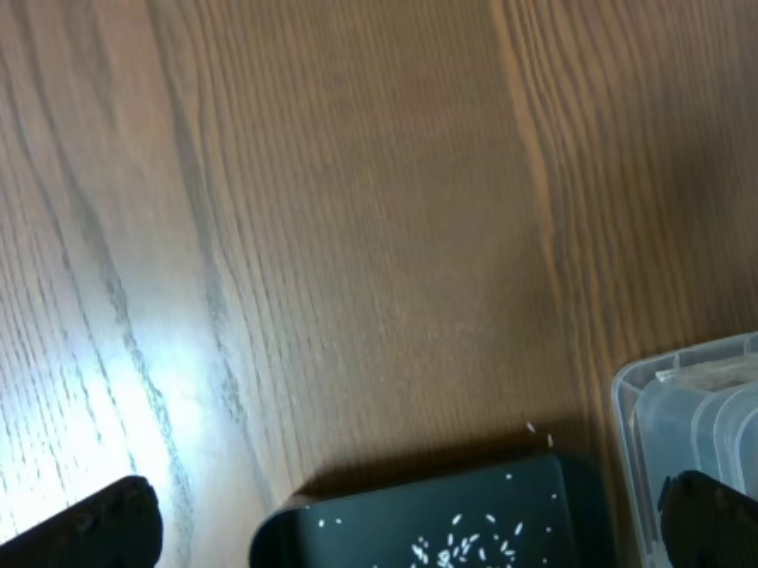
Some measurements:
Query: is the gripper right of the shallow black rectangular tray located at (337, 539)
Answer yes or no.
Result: Yes
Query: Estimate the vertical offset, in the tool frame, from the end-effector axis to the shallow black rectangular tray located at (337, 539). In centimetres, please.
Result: 18.8 down
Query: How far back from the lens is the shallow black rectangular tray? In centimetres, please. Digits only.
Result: 31.9
